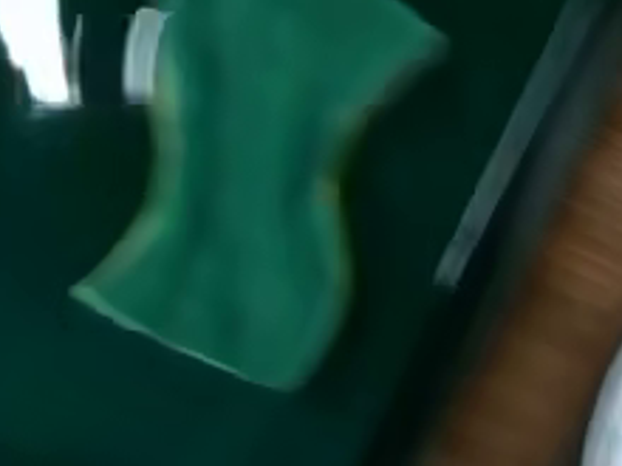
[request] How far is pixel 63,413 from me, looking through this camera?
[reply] 11.3 in
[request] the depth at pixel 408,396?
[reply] 11.3 in
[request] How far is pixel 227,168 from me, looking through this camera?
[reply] 10.8 in
